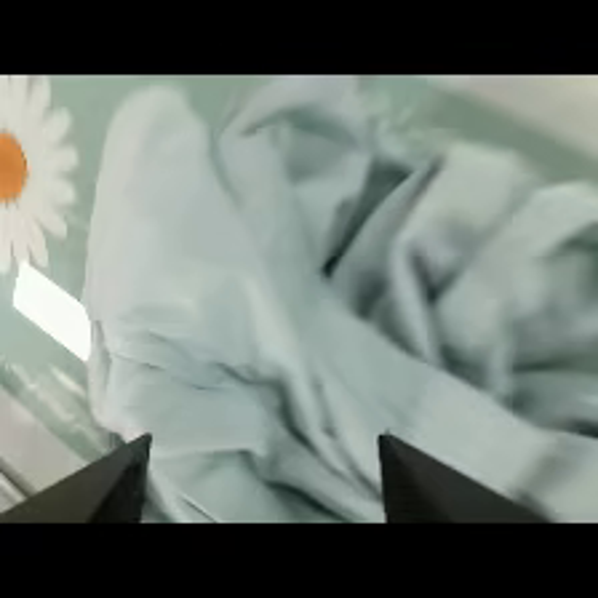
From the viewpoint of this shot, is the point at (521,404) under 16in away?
Yes.
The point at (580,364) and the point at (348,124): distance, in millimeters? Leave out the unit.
144
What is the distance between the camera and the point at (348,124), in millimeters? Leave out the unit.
274
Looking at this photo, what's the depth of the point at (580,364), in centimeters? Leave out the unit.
25.8
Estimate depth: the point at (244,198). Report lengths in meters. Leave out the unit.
0.275
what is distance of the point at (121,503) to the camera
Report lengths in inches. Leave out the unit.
6.4
